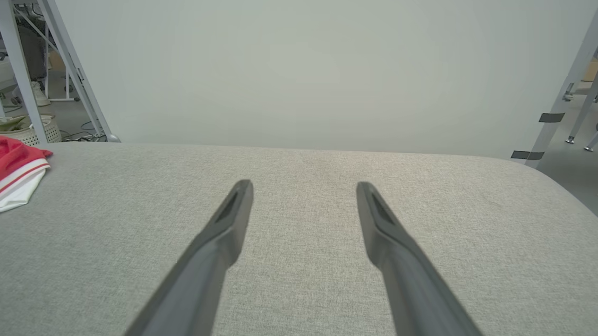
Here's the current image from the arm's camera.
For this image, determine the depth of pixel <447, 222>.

30.4 centimeters

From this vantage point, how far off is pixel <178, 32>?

59.3 centimeters

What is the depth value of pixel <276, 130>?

68.5 centimeters

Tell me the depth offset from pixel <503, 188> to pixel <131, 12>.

22.2 centimeters

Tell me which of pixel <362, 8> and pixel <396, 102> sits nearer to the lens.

pixel <362, 8>

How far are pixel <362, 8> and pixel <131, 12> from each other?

53.2 centimeters

